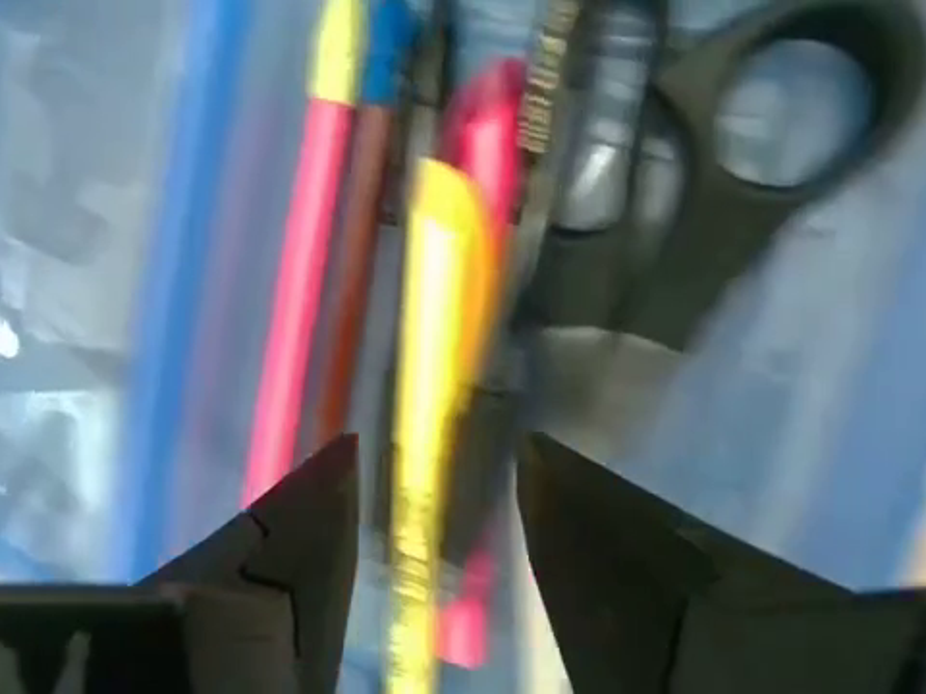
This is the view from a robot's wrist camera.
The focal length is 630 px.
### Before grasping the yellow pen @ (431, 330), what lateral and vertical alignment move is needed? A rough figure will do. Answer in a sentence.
In the plane normal to the approach direction, the tool must move to align with the yellow pen @ (431, 330) by 0.00 meters to the left and 0.02 meters up.

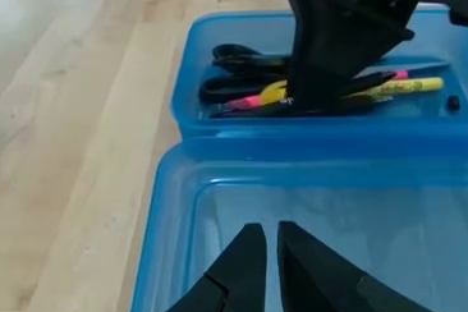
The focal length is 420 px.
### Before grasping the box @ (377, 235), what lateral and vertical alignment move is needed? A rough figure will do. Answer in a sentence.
In the plane normal to the approach direction, the tool must move to align with the box @ (377, 235) by 0.08 meters to the right and 0.06 meters down.

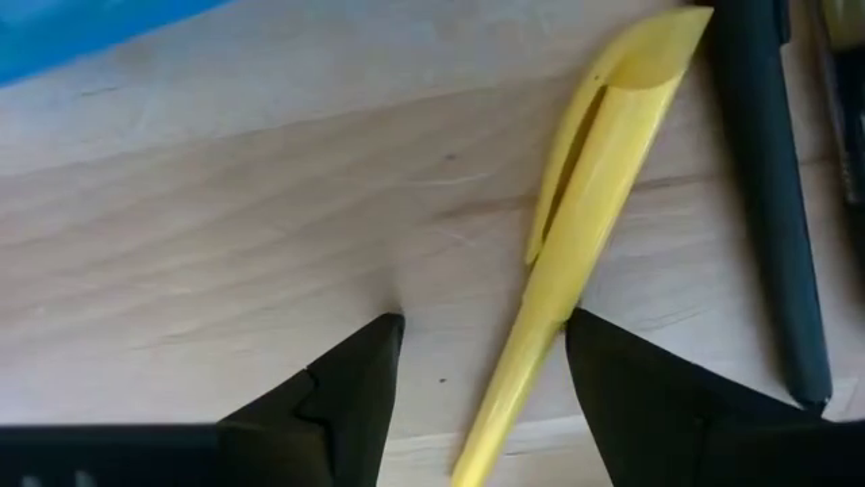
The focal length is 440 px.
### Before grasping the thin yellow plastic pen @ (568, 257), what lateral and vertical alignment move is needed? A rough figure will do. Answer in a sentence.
In the plane normal to the approach direction, the tool must move to align with the thin yellow plastic pen @ (568, 257) by 0.02 meters to the right and 0.02 meters up.

